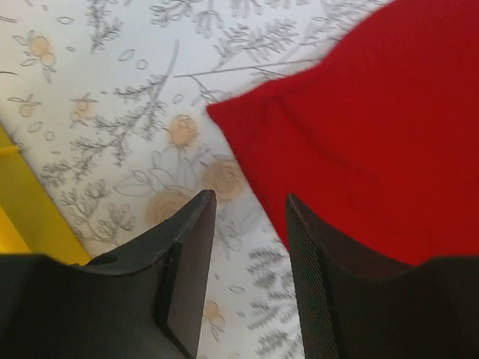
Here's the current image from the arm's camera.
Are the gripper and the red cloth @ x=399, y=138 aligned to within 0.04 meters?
no
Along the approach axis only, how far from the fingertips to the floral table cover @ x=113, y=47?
about 0.101 meters
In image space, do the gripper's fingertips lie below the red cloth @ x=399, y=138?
yes
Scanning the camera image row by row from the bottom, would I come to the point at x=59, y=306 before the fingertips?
yes
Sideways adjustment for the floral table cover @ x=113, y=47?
left: 0.084 meters
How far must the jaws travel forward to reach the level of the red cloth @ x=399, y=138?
about 0.050 meters
